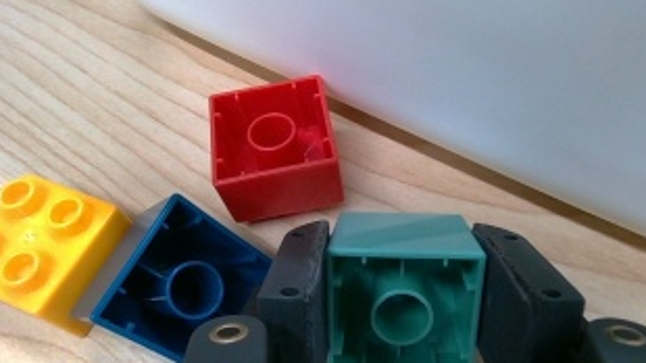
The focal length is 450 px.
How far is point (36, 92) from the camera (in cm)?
16.5
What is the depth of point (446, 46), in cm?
9.6
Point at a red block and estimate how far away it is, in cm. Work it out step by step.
Position in the image: (274, 149)
Edge pixels: (259, 88), (283, 213)
Size in the image = √((283 − 259)² + (213 − 88)²) = 127 px
True size ≈ 3.5 cm
Distance = focal length × true size / size in the image = 450 × 3.5 / 127 = 12.4 cm
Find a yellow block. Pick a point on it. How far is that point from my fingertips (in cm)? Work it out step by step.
Where the fingertips would meet: pixel (399, 272), depth ≈ 11.2 cm
Yellow block: pixel (32, 255), depth ≈ 10.5 cm
Ahead = object depth − fingertip depth = 10.5 − 11.2 = -0.7 cm
Right of the fingertips ≈ -8.6 cm
Down from the fingertips ≈ -0.4 cm
Distance = √(ahead² + right² + down²) = √((-0.7)² + (-8.6)² + (-0.4)²) = 8.6 cm
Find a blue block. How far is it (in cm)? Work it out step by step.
Position in the image: (182, 274)
Edge pixels: (135, 342), (218, 222)
Size in the image = √((218 − 135)² + (342 − 222)²) = 146 px
True size ≈ 3.1 cm
Distance = focal length × true size / size in the image = 450 × 3.1 / 146 = 9.6 cm
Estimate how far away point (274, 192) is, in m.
0.12
